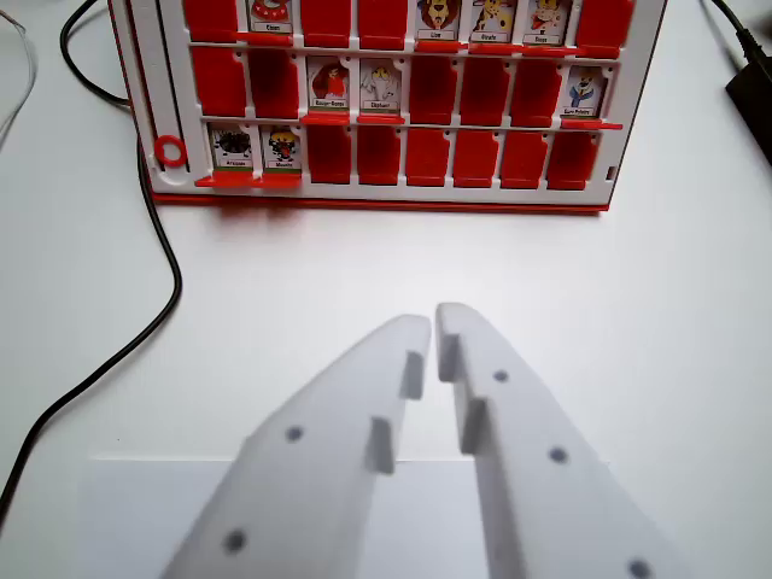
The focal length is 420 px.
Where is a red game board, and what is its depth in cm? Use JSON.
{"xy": [386, 110], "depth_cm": 25.9}
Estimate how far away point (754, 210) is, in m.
0.30
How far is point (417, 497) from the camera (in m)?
0.23
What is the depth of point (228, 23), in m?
0.23
